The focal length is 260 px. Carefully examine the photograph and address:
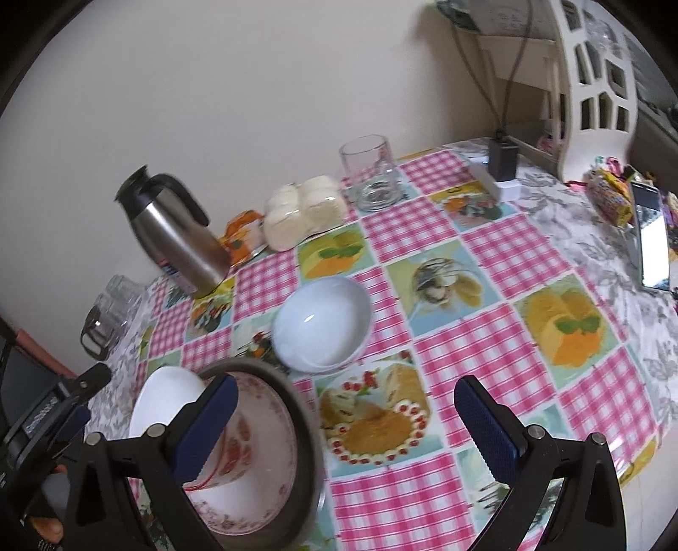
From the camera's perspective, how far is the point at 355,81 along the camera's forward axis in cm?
40.7

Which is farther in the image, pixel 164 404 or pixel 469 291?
pixel 469 291

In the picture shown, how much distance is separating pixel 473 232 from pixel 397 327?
185 mm

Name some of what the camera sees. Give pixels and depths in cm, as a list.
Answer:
- checked tablecloth [479, 360]: 23.9 cm
- small white bowl [322, 324]: 30.8 cm
- steel basin [302, 428]: 20.2 cm

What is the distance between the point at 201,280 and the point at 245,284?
0.100 m

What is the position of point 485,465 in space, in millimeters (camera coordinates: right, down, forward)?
(130, 153, 177)

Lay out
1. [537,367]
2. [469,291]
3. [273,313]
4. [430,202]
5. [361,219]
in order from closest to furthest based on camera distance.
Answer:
1. [537,367]
2. [469,291]
3. [273,313]
4. [430,202]
5. [361,219]

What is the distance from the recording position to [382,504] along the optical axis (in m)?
0.187

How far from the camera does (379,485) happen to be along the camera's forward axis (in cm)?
20.0

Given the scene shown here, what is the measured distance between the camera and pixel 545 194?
0.330 metres

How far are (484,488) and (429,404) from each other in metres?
0.107

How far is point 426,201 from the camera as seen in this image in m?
0.408

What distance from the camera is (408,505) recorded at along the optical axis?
0.588 ft

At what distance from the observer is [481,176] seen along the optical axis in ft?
1.249

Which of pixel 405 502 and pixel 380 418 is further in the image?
pixel 380 418

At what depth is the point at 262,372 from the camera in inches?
9.80

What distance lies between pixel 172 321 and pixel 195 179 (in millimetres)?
322

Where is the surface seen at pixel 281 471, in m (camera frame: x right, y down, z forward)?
(-0.059, 0.161, 0.201)
